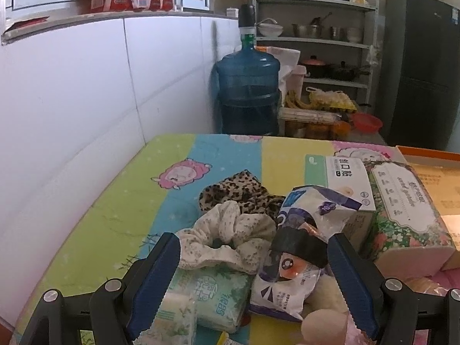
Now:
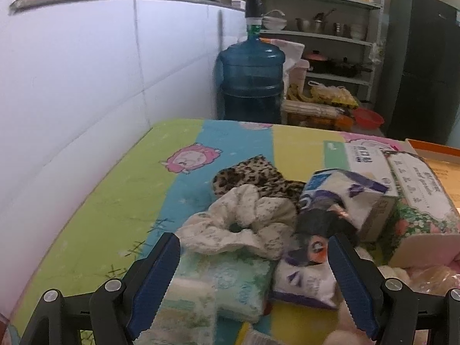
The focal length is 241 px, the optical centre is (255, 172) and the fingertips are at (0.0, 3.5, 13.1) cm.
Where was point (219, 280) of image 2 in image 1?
[199, 293]
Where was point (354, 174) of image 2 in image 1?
[329, 190]
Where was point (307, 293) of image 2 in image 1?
[278, 306]
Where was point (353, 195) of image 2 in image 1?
[324, 213]
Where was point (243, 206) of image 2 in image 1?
[224, 223]
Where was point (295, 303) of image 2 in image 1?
[267, 316]
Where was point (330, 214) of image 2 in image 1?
[300, 232]
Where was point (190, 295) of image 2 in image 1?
[172, 306]
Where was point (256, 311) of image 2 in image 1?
[232, 322]
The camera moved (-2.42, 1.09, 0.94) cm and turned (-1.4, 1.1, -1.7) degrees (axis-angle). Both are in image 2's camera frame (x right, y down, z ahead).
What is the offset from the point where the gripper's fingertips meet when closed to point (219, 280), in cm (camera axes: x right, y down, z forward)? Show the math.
In image 1: (199, 293)
Lens distortion: too large to triangulate
Estimated depth ~ 16.2 cm
Right of the camera ~ -2.7 cm
Down from the camera ~ 7.9 cm
Offset = (right, down, depth) - fingertips = (-2.7, 7.9, 16.2) - (0.0, 3.5, 13.1) = (-2.7, 4.4, 3.1) cm
Between the fingers? no
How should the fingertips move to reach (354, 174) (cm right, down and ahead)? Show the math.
In image 1: (329, 190)
Lens distortion: too large to triangulate
Estimated depth ~ 18.5 cm
Right of the camera ~ 8.1 cm
Down from the camera ~ 0.2 cm
Offset = (right, down, depth) - fingertips = (8.1, 0.2, 18.5) - (0.0, 3.5, 13.1) = (8.1, -3.3, 5.4) cm
Between the fingers? no
